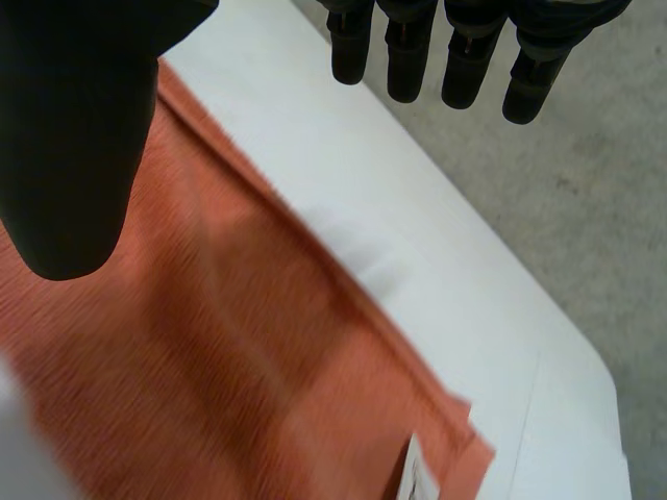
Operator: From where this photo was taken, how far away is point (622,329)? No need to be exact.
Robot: 532 mm
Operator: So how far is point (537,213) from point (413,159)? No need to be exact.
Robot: 182 mm
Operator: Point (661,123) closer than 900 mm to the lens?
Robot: Yes
